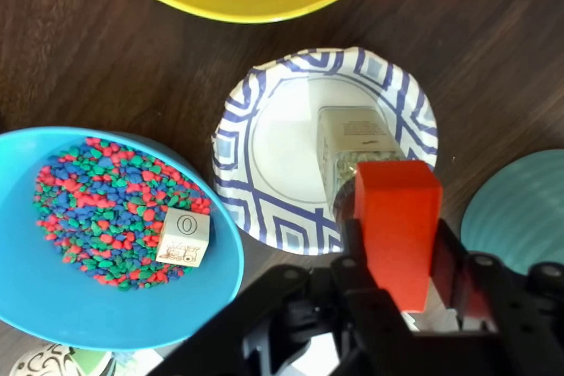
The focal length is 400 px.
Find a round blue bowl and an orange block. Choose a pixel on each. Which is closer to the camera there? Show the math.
Round blue bowl: at (47, 299), depth ≈ 28.7 cm
Orange block: at (398, 190), depth ≈ 14.8 cm
Compare the depths: 14.8 < 28.7
Closer to the camera: orange block
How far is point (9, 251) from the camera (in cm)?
27.3
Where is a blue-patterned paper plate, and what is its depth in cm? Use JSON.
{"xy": [269, 187], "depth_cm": 30.4}
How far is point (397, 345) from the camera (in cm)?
8.3
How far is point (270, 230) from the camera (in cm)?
29.2
